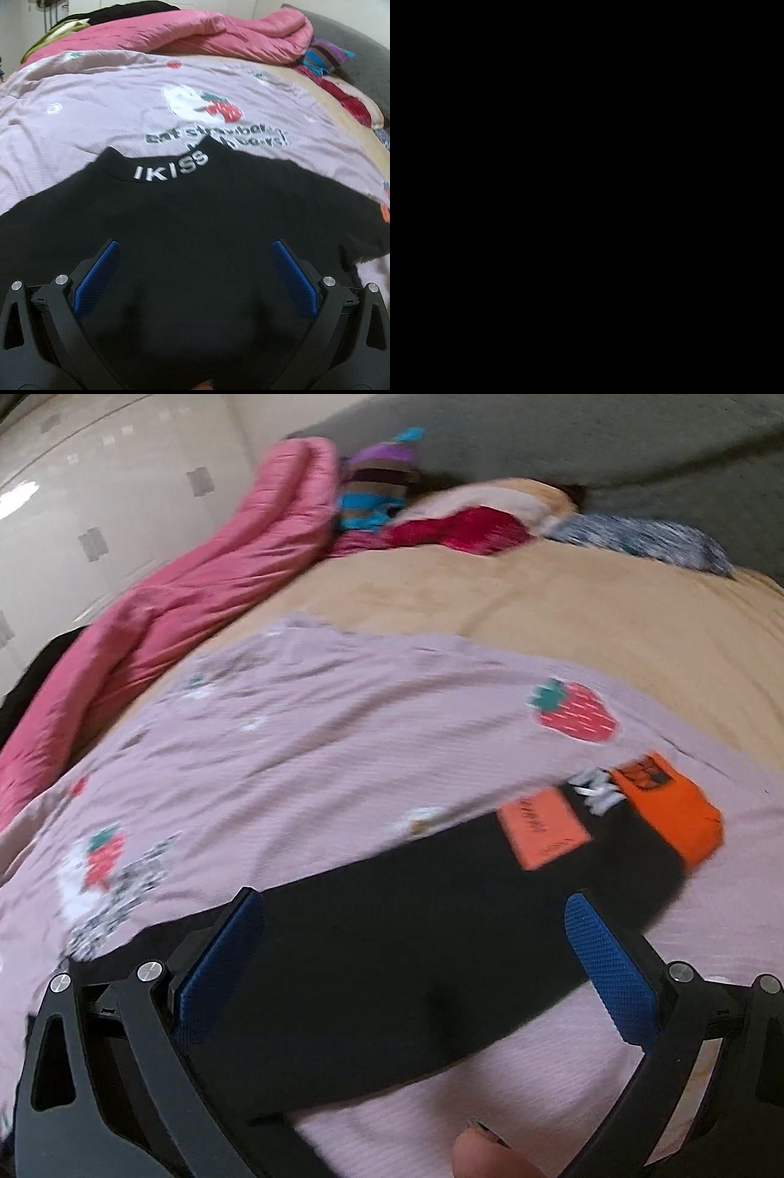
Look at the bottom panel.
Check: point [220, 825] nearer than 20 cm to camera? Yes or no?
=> No.
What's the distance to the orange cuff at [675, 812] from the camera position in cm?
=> Approximately 15.9 cm.
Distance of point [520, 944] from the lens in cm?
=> Approximately 16.2 cm.
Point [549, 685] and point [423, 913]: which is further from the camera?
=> Point [549, 685].
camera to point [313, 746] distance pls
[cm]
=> Approximately 29.8 cm.
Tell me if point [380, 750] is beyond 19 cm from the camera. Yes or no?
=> Yes.
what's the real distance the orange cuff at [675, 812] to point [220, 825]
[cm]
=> Approximately 31.7 cm.
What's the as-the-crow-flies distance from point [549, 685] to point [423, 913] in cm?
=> Approximately 20.3 cm.
